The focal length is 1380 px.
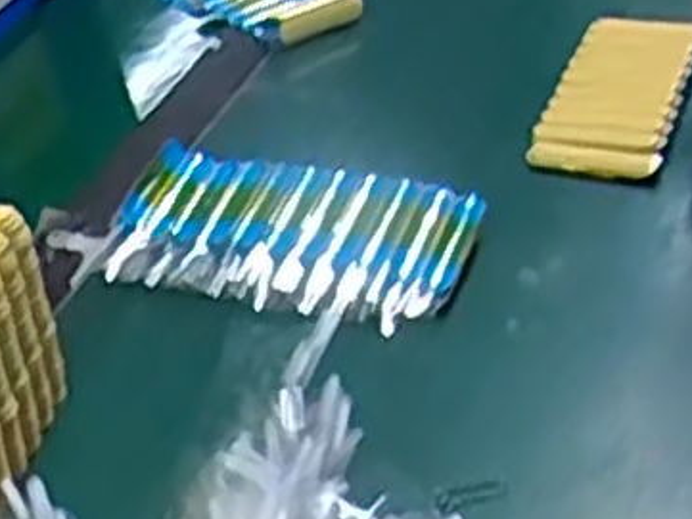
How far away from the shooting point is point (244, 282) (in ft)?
2.109

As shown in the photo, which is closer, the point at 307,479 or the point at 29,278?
the point at 307,479

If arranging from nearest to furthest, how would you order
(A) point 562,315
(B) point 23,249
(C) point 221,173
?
(B) point 23,249, (A) point 562,315, (C) point 221,173

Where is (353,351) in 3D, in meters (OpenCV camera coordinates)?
(0.003, 0.039, 0.587)

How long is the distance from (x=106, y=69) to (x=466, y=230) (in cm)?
47.1

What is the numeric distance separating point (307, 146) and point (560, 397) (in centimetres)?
30.4

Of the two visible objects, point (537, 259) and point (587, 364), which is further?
point (537, 259)

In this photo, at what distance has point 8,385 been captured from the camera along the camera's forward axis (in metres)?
0.531

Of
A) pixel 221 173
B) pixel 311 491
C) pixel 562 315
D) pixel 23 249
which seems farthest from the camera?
pixel 221 173

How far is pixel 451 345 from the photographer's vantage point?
1.994ft

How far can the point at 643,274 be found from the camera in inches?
25.15

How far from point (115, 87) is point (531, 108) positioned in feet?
1.248

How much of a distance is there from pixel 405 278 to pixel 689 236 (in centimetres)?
14.5

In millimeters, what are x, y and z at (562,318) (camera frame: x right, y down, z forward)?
(96, 26, 621)

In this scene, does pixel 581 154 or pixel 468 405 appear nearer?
pixel 468 405

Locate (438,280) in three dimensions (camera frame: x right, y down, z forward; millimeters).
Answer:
(42, 10, 630)

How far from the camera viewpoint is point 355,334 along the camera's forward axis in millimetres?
593

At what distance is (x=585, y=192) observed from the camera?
71.2cm

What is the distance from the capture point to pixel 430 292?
62.6cm

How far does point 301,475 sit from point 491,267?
0.818 ft

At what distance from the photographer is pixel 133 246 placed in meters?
0.659

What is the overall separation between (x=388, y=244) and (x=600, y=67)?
0.216 metres

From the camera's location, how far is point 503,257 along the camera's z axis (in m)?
0.661
